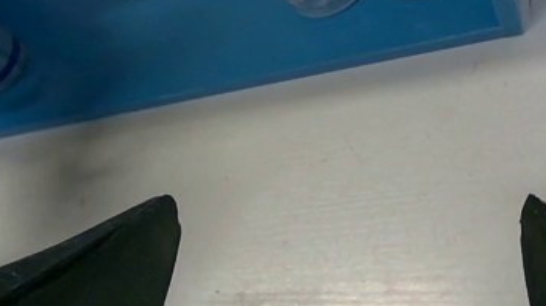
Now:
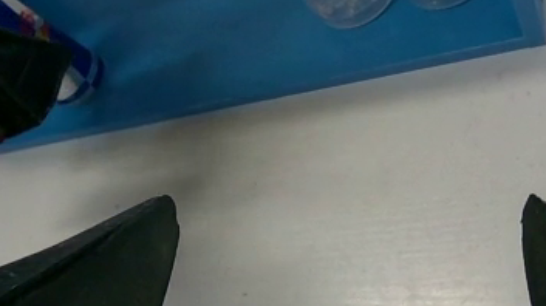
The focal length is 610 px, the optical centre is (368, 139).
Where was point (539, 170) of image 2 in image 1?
[517, 163]
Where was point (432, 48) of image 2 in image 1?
[407, 38]
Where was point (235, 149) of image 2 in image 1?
[205, 141]
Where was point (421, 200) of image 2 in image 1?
[397, 193]
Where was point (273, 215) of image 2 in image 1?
[244, 210]
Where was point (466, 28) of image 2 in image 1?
[441, 17]
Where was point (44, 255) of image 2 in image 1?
on the gripper
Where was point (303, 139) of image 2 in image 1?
[275, 131]
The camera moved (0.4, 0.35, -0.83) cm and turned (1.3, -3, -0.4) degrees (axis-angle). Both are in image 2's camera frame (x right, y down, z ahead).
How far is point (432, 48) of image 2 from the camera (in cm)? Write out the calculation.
Match in image 1: (407, 38)
Lens distortion: small
With the camera's turn undone = (407, 38) rotated by (-1.3, 3, 0.4) degrees = (440, 52)
Parallax in x = 440 − 432 = 8 px, too small to triangulate
Estimated depth ≈ 39.3 cm
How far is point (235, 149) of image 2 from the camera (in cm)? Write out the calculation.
Match in image 1: (205, 141)
Lens distortion: small
With the camera's turn undone = (205, 141) rotated by (-1.3, 3, 0.4) degrees = (239, 154)
Parallax in y = 154 − 149 = 5 px, too small to triangulate
Estimated depth ≈ 43.9 cm
